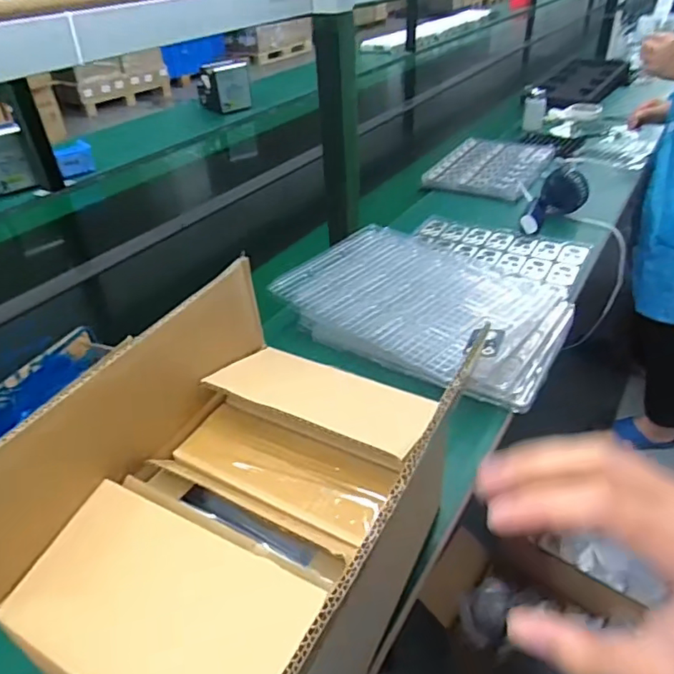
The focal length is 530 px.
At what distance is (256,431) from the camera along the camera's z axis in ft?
1.540

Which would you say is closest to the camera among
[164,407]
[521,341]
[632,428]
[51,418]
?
[51,418]

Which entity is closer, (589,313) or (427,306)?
(427,306)

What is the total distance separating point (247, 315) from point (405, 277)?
341 millimetres

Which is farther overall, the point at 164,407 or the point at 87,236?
the point at 87,236

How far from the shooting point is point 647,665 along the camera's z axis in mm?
201

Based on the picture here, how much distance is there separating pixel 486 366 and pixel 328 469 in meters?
0.266

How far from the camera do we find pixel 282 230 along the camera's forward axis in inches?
80.91

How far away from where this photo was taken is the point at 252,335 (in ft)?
1.739

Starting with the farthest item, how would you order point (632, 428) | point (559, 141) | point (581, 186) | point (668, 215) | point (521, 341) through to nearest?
1. point (632, 428)
2. point (559, 141)
3. point (668, 215)
4. point (581, 186)
5. point (521, 341)

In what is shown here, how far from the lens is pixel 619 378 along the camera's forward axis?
1626 mm

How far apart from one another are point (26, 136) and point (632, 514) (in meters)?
1.503

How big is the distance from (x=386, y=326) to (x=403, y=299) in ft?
0.248

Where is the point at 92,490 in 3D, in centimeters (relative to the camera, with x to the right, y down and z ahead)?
(-17.7, 11.1, 38.6)

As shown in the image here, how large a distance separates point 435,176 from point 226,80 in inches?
41.10

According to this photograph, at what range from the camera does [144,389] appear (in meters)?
0.409

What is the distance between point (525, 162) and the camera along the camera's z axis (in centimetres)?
128.2

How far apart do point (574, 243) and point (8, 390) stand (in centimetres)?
91.6

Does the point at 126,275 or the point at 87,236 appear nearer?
the point at 126,275

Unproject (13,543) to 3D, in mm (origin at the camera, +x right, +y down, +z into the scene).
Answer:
(-209, 133, 344)

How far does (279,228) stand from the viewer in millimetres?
2051

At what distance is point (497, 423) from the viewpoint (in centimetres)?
65.1

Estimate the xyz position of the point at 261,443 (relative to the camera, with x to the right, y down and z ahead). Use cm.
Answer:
(-6.5, 9.2, 45.9)
